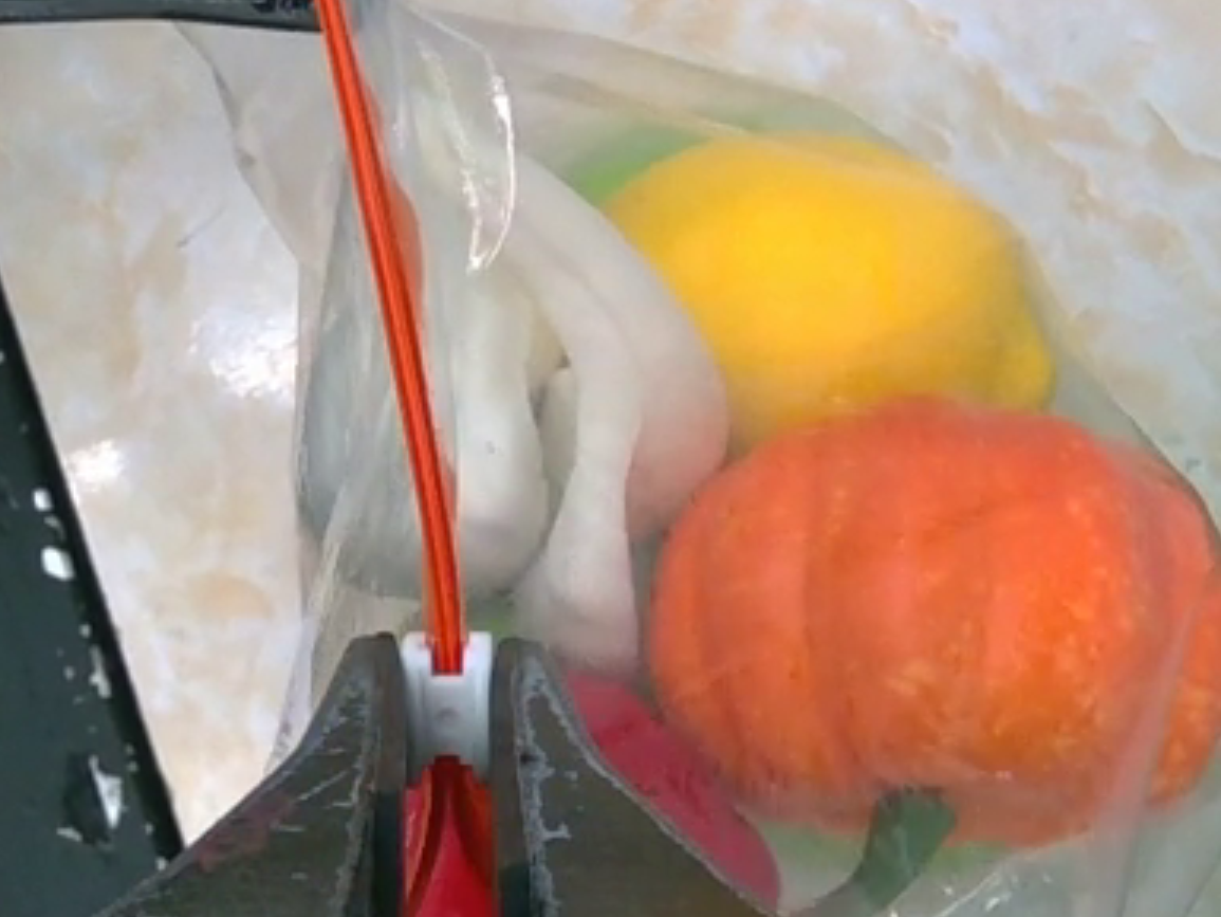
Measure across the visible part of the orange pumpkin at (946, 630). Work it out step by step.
Physical size ≈ 5.2 cm
Edges: (929, 787), (971, 408)
Apparent size = sqrt((971 - 929)^2 + (787 - 408)^2) = 381 px
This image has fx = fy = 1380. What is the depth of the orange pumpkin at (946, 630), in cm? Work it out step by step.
Depth = focal length * physical size / apparent size = 1380 * 5.2 / 381 = 18.8 cm
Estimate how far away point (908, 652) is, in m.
0.171
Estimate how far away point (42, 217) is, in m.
0.392
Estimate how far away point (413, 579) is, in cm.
15.1
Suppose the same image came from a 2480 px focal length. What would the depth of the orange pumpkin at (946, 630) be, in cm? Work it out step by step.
Depth = focal length * physical size / apparent size = 2480 * 5.2 / 381 = 33.8 cm
